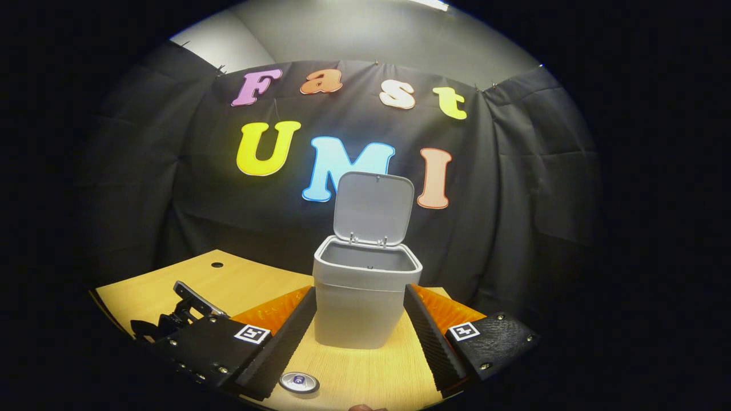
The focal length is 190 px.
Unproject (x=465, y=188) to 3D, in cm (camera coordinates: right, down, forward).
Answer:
(47.8, -11.2, 73.4)

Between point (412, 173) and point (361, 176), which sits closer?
point (361, 176)

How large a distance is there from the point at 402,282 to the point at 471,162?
29.78 inches

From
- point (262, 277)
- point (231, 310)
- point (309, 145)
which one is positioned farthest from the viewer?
point (309, 145)

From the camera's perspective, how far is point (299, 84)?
654 mm

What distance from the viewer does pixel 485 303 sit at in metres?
0.648

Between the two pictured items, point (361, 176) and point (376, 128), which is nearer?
point (361, 176)

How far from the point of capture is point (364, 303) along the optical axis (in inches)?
10.78

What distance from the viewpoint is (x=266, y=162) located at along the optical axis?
66.9 centimetres

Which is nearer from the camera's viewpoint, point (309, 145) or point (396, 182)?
point (396, 182)

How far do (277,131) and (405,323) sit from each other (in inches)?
37.78

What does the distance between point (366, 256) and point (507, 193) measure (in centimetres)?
75.3

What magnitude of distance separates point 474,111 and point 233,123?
4.166ft

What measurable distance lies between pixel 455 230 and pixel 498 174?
0.415 m

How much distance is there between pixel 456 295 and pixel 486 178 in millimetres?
696

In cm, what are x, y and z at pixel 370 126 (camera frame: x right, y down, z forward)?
(4.1, -39.8, 68.9)

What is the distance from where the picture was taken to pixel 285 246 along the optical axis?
0.703 metres

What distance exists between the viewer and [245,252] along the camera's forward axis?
2.292ft

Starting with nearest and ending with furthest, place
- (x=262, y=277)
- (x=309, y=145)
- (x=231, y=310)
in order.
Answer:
(x=231, y=310) → (x=262, y=277) → (x=309, y=145)

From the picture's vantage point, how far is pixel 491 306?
1.987 feet

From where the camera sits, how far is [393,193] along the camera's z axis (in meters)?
0.428

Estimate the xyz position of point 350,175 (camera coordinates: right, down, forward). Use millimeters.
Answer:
(-23, -90, 409)

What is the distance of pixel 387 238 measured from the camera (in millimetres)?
459
